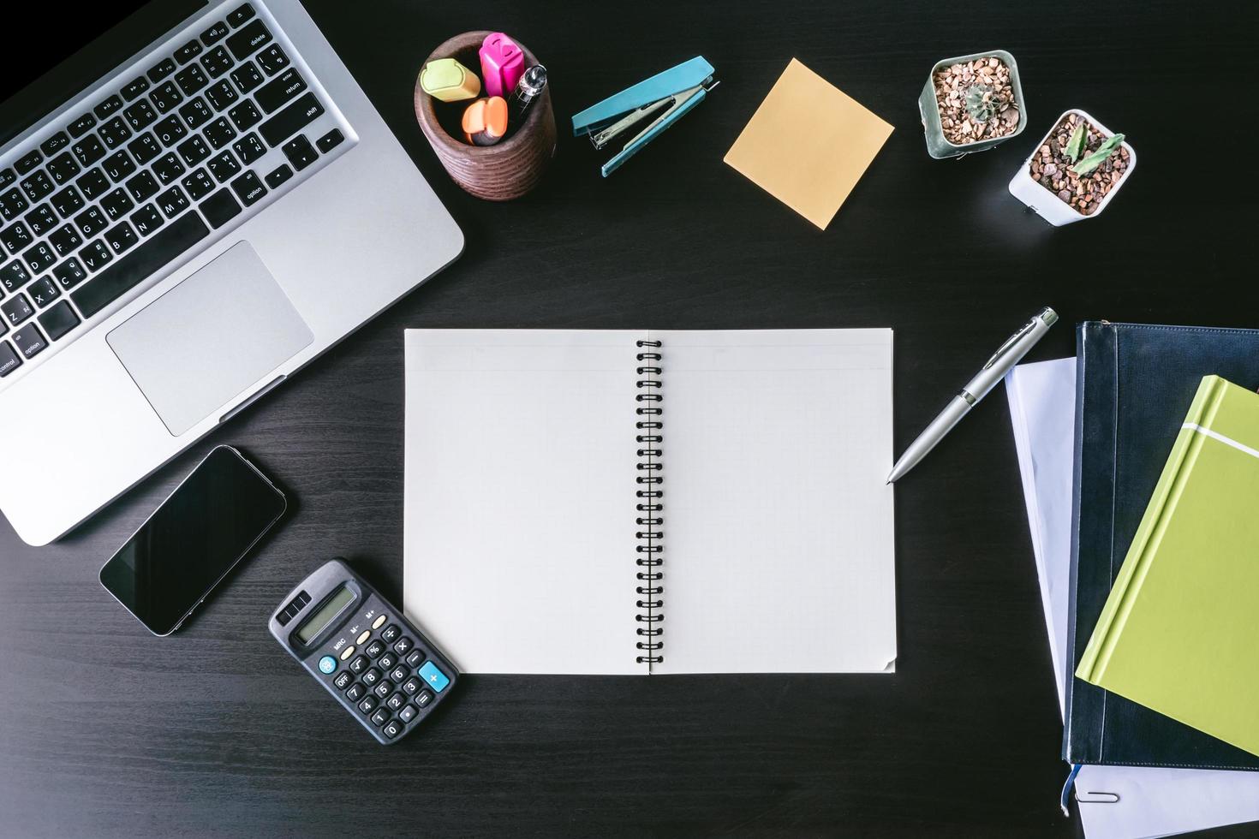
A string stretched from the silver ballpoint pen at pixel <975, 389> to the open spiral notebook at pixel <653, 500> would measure 21 cm.
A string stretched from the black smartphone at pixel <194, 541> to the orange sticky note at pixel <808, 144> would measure 45 cm.
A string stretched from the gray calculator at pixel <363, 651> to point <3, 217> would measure 33 cm.
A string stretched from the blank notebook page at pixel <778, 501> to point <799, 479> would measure 2 cm.
